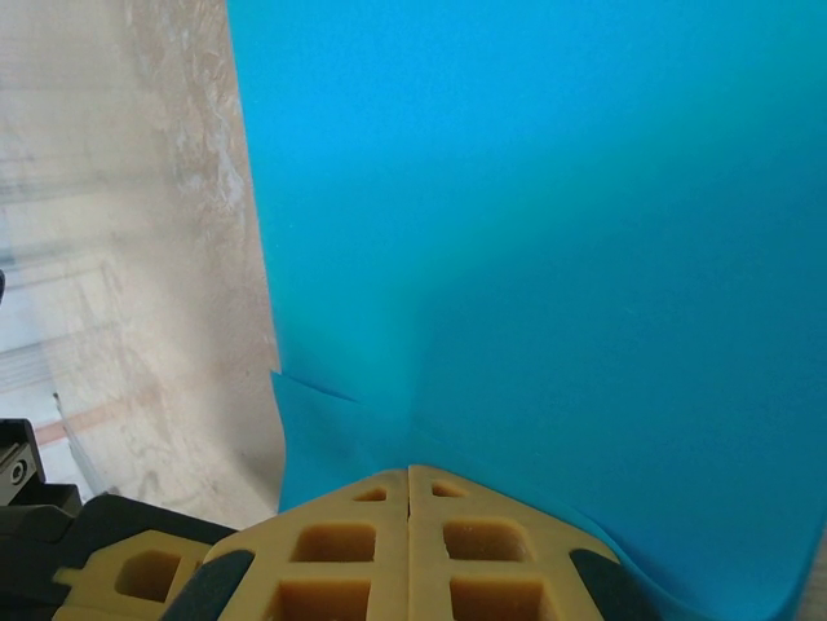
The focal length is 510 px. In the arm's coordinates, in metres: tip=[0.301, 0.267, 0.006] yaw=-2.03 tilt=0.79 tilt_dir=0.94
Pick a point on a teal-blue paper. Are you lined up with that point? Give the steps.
Teal-blue paper: pixel (544, 214)
Where the gripper would land if it went straight down: (417, 489)
Offset right in the picture ~ 0.023 m
Offset up in the picture ~ 0.054 m
Picture right, in the arm's axes = (cos(yaw), sin(yaw)) = (cos(-2.03), sin(-2.03)) = (-0.443, -0.896)
Picture up, in the arm's axes = (-sin(yaw), cos(yaw)) = (0.896, -0.443)
Move = offset right * picture right + offset up * picture up = 0.023 * (-0.443, -0.896) + 0.054 * (0.896, -0.443) = (0.038, -0.045) m
New position = tip + move = (0.301, 0.267) + (0.038, -0.045) = (0.339, 0.222) m
Length of the move = sqrt(0.038**2 + (-0.045)**2) = 0.059 m
Lined up (within 0.02 m)? 0.059 >= 0.02, so no
